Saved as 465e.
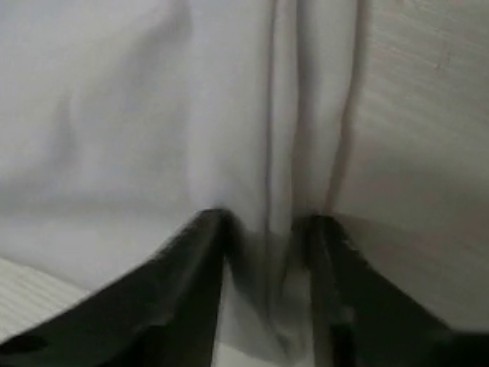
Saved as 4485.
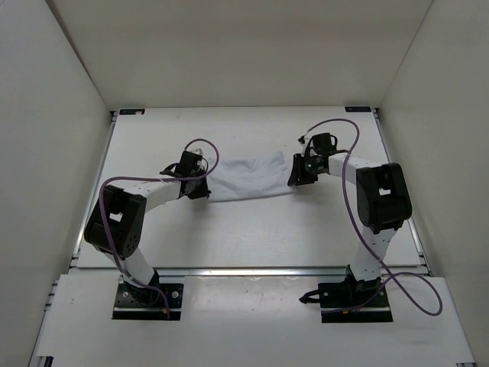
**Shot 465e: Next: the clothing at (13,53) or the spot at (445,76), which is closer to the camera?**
The spot at (445,76).

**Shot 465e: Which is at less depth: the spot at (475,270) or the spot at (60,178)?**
The spot at (475,270).

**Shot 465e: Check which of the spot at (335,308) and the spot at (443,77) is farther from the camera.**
The spot at (443,77).

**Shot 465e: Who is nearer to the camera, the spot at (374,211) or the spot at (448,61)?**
The spot at (448,61).

